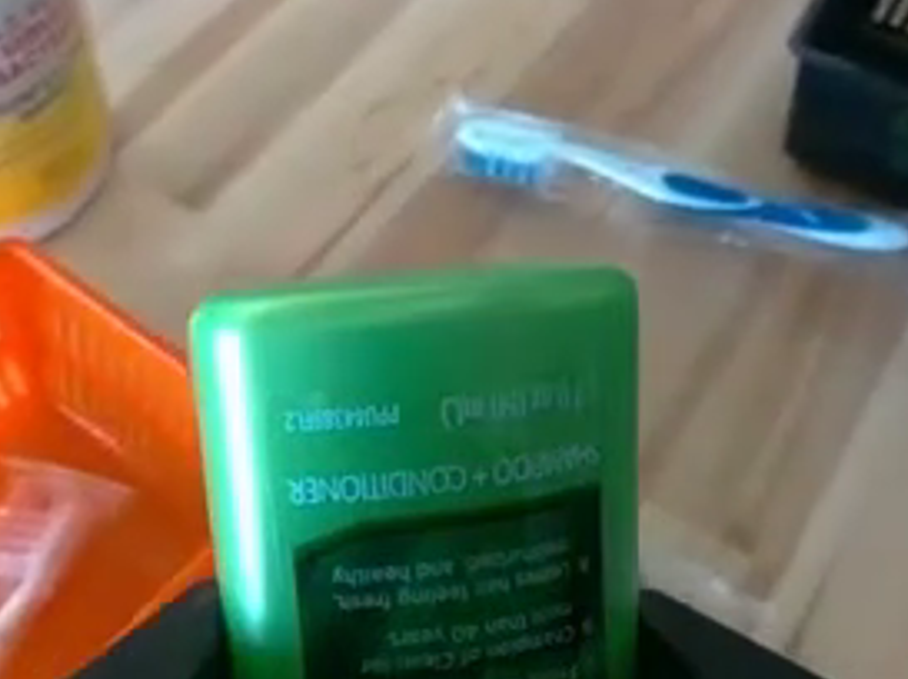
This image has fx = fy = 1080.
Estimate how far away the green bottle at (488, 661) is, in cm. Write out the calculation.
Physical size ≈ 3.4 cm
Edges: (234, 663), (633, 660)
Apparent size = √((633 − 234)² + (663 − 660)²) = 399 px
Distance = focal length × physical size / apparent size = 1080 × 3.4 / 399 = 9.2 cm
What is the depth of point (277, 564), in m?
0.085
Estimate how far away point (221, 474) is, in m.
0.087
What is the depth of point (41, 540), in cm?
29.2
